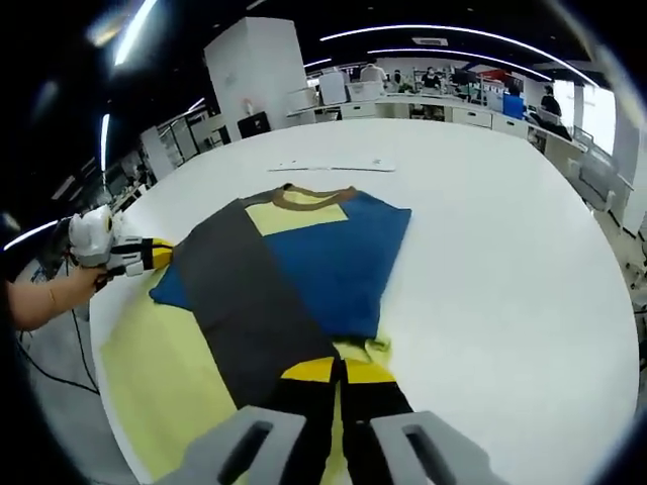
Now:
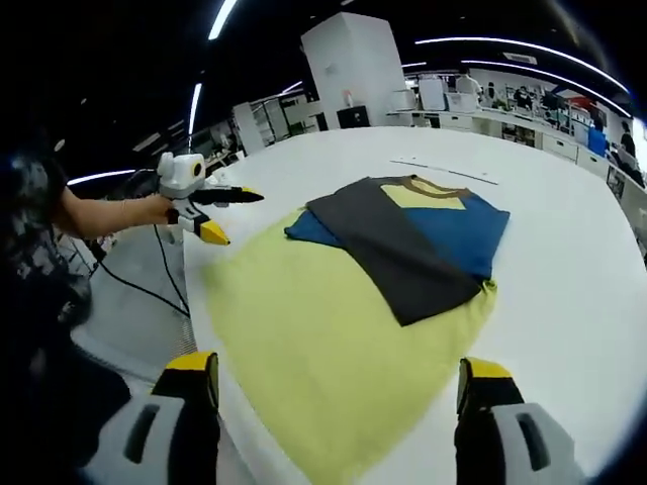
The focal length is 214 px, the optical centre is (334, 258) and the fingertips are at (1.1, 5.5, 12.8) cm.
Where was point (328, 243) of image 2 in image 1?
[182, 306]
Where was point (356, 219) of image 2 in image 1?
[209, 267]
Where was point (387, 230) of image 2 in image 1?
[239, 277]
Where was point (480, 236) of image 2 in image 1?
[365, 259]
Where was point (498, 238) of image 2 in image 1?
[393, 257]
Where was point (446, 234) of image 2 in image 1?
[315, 267]
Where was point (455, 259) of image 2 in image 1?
[325, 309]
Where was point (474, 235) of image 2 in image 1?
[356, 259]
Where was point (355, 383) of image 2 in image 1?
out of view
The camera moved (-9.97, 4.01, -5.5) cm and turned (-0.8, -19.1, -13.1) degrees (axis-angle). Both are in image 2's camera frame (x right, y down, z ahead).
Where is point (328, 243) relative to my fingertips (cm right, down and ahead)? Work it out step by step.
Same point in image 1: (182, 306)
Lens distortion: too large to triangulate
Depth by eye ≈ 29.8 cm
Right of the camera = (x - centre x) · depth / focal length = (328 - 334) · 29.8 / 214 = -0.8 cm
Down from the camera = (y - centre y) · depth / focal length = (243 - 258) · 29.8 / 214 = -2.1 cm
Offset = (right, down, depth) - fingertips = (-0.8, -2.1, 29.8) - (1.1, 5.5, 12.8) = (-1.9, -7.6, 17.0) cm
Would the fingertips close on that exact spot? no
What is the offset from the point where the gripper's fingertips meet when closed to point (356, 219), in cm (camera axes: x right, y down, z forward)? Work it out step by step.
Same point in image 1: (209, 267)
Lens distortion: too large to triangulate
Depth by eye ≈ 31.9 cm
Right of the camera = (x - centre x) · depth / focal length = (356 - 334) · 31.9 / 214 = 3.3 cm
Down from the camera = (y - centre y) · depth / focal length = (219 - 258) · 31.9 / 214 = -5.8 cm
Offset = (right, down, depth) - fingertips = (3.3, -5.8, 31.9) - (1.1, 5.5, 12.8) = (2.2, -11.3, 19.1) cm
Would the fingertips close on that exact spot? no
